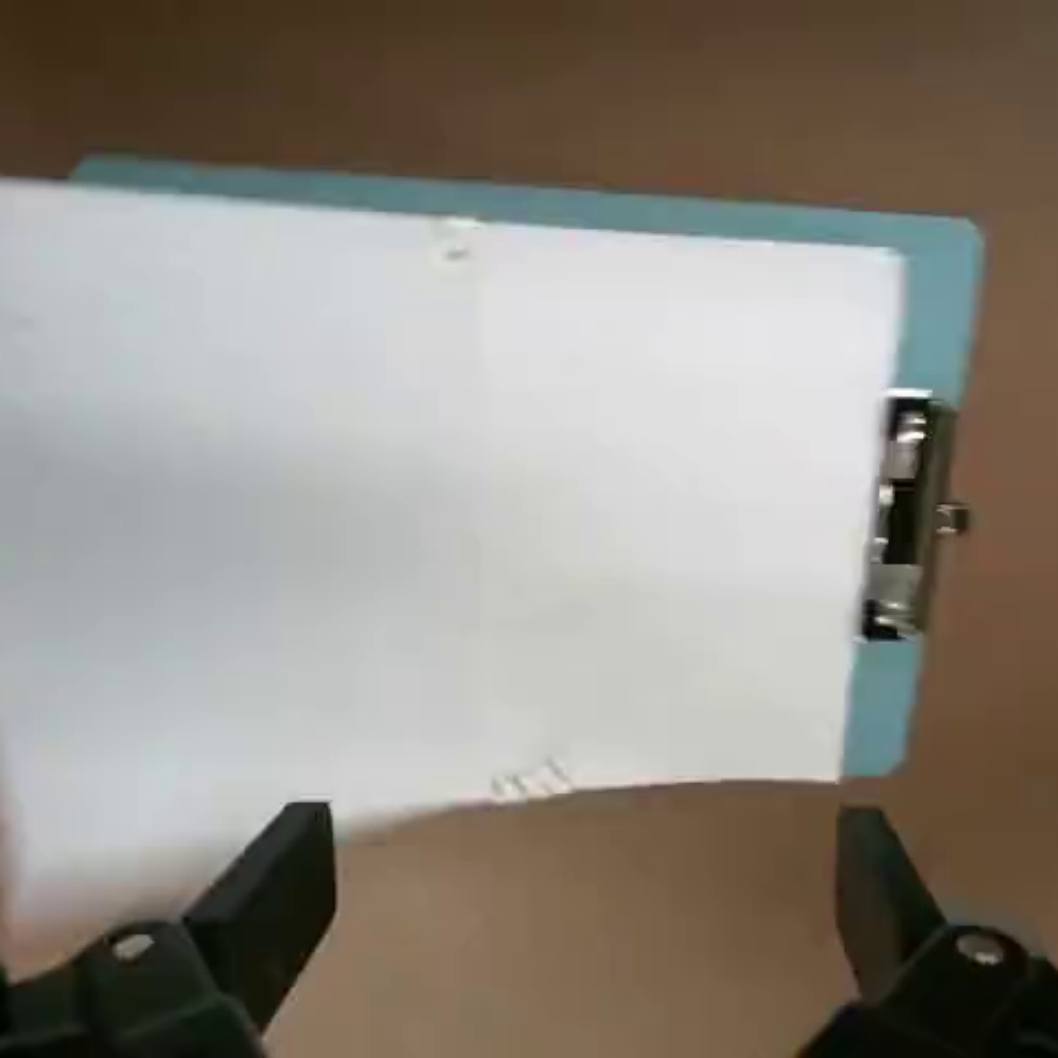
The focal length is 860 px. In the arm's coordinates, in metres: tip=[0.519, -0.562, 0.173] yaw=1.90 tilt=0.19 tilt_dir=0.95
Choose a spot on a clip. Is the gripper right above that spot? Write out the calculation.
Clip: at (902, 519)
Going straight down, the gripper lands at: (571, 553)
Error right in the image ≈ 0.124 m
Error up in the image ≈ 0.011 m
Image right, in the arm's axes = (cos(yaw), sin(yaw)) = (cos(1.90), sin(1.90)) = (-0.323, 0.946)
Image up, in the arm's axes = (-sin(yaw), cos(yaw)) = (-0.946, -0.323)
Move = error right × image right + error up × image up = 0.124 × (-0.323, 0.946) + 0.011 × (-0.946, -0.323) = (-0.050, 0.114) m
Goal = tip + move = (0.519, -0.562) + (-0.050, 0.114) = (0.469, -0.448) m
Distance to move = √((-0.050)² + 0.114²) = 0.124 m
Lined up (within 0.02 m)? 0.124 ≥ 0.02, so no
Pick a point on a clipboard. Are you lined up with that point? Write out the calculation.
Clipboard: at (931, 309)
Going straight down, the gripper lands at: (571, 553)
Error right in the image ≈ 0.131 m
Error up in the image ≈ 0.087 m
Image right, in the arm's axes = (cos(yaw), sin(yaw)) = (cos(1.90), sin(1.90)) = (-0.323, 0.946)
Image up, in the arm's axes = (-sin(yaw), cos(yaw)) = (-0.946, -0.323)
Move = error right × image right + error up × image up = 0.131 × (-0.323, 0.946) + 0.087 × (-0.946, -0.323) = (-0.125, 0.096) m
Goal = tip + move = (0.519, -0.562) + (-0.125, 0.096) = (0.394, -0.466) m
Distance to move = √((-0.125)² + 0.096²) = 0.158 m
Lined up (within 0.02 m)? 0.158 ≥ 0.02, so no
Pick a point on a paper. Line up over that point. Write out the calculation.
Paper: at (415, 508)
Going straight down, the gripper lands at: (571, 553)
Error right in the image ≈ -0.056 m
Error up in the image ≈ 0.019 m
Image right, in the arm's axes = (cos(yaw), sin(yaw)) = (cos(1.90), sin(1.90)) = (-0.323, 0.946)
Image up, in the arm's axes = (-sin(yaw), cos(yaw)) = (-0.946, -0.323)
Move = error right × image right + error up × image up = -0.056 × (-0.323, 0.946) + 0.019 × (-0.946, -0.323) = (0.000, -0.059) m
Goal = tip + move = (0.519, -0.562) + (0.000, -0.059) = (0.519, -0.621) m
Distance to move = √(0.000² + (-0.059)²) = 0.059 m
Already lined up (within 0.02 m)? 0.059 ≥ 0.02, so no
